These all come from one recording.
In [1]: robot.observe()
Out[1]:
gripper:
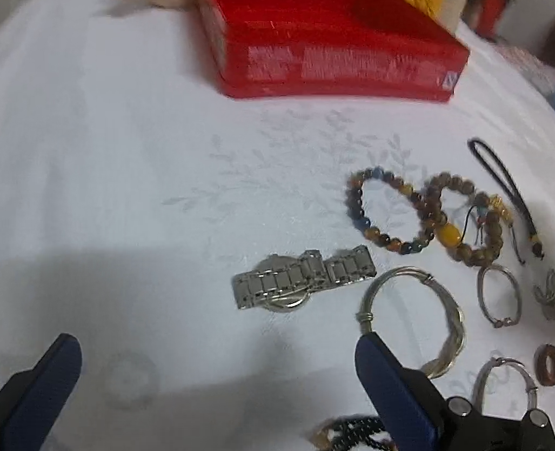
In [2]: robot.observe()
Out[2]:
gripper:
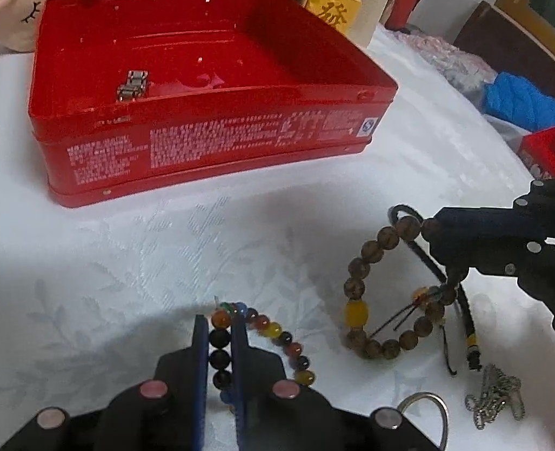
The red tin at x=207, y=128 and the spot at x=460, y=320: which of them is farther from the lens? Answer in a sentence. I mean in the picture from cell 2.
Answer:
I think the spot at x=460, y=320.
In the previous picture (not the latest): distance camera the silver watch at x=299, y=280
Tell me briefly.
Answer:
About 6.9 inches from the camera.
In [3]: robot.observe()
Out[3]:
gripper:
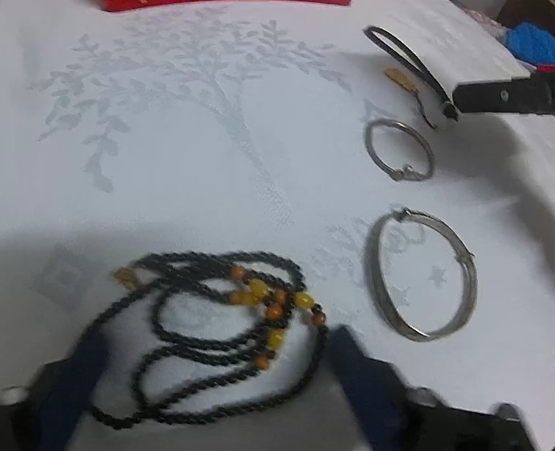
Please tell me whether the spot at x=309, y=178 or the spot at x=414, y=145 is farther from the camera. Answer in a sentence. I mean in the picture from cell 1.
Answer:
The spot at x=414, y=145 is the farther one.
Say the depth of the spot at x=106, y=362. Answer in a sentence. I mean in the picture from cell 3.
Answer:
It's about 3.8 inches away.
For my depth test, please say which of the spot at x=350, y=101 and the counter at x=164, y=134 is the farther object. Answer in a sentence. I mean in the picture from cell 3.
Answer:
The more distant is the spot at x=350, y=101.
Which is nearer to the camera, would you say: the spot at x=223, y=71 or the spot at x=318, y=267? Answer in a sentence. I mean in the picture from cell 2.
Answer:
The spot at x=318, y=267 is closest.
